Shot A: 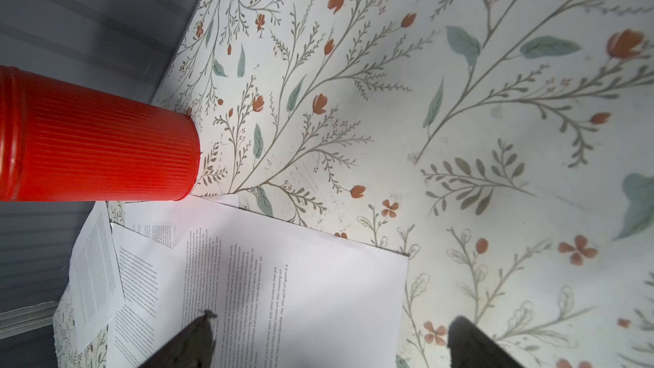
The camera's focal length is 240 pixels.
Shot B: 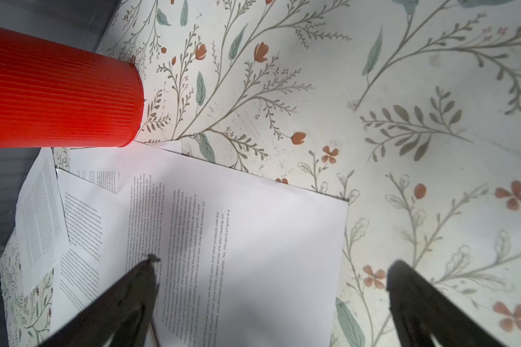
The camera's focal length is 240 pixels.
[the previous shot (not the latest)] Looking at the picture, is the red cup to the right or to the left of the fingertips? left
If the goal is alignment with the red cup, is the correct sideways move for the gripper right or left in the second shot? left
